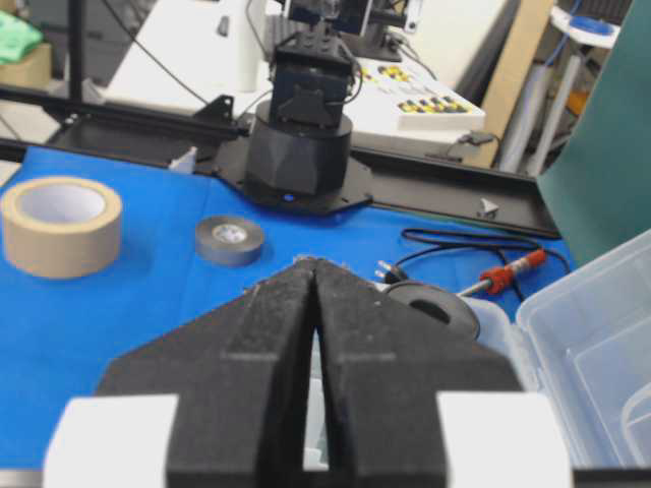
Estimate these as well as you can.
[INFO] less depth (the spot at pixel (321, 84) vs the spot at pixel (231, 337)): The spot at pixel (231, 337)
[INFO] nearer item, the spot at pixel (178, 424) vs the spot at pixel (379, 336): The spot at pixel (178, 424)
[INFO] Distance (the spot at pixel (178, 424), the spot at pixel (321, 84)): 65.4 centimetres
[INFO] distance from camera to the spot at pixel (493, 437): 7.8 centimetres
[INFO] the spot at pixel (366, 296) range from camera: 12.0 centimetres
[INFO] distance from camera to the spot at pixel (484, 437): 7.8 centimetres
